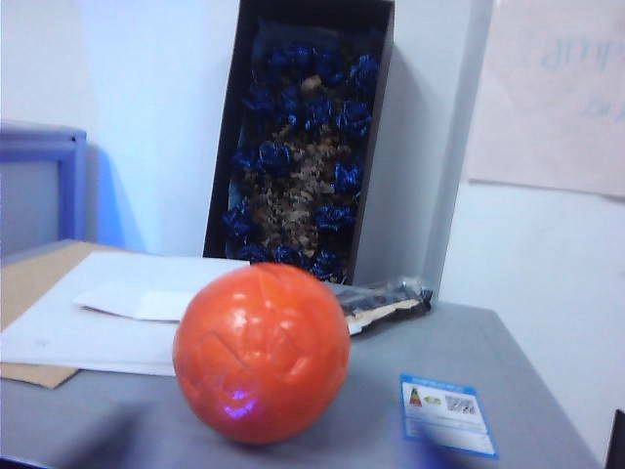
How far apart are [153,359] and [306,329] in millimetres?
121

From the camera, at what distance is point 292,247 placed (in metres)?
0.61

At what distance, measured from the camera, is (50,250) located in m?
0.41

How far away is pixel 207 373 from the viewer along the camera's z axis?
0.571ft

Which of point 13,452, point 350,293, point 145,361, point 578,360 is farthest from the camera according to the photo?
point 578,360

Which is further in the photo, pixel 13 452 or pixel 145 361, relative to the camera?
pixel 145 361

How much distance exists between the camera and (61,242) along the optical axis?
1.461 ft

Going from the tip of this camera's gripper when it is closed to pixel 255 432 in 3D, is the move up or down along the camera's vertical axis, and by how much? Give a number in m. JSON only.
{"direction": "down", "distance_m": 0.042}

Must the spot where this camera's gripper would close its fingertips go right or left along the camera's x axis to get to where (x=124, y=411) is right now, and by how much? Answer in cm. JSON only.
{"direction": "left", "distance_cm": 3.0}

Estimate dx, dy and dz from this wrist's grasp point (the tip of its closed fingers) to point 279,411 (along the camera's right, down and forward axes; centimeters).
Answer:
(-0.6, 3.1, 7.5)

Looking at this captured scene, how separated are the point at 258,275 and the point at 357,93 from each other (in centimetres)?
48.1

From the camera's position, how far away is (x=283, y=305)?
0.18 meters

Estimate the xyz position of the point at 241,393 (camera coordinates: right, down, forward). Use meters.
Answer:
(-0.029, 0.060, 0.168)

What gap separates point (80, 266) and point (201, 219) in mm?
404

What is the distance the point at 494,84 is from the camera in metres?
0.50

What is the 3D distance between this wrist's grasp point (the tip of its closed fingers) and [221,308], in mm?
89

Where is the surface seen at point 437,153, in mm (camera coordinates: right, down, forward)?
(187, -124, 695)

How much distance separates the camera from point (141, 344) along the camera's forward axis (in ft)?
0.86

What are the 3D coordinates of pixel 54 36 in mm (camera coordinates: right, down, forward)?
(-452, -336, 762)

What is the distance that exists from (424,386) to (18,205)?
63.8cm

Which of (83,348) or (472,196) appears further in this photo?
(472,196)

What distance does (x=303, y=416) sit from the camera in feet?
0.58

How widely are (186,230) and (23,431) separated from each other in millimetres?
620

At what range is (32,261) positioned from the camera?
0.38 m

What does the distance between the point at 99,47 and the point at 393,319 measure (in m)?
0.70

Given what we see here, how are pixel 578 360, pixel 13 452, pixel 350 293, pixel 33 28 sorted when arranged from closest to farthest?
pixel 13 452 < pixel 350 293 < pixel 578 360 < pixel 33 28

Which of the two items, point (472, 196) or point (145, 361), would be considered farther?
point (472, 196)
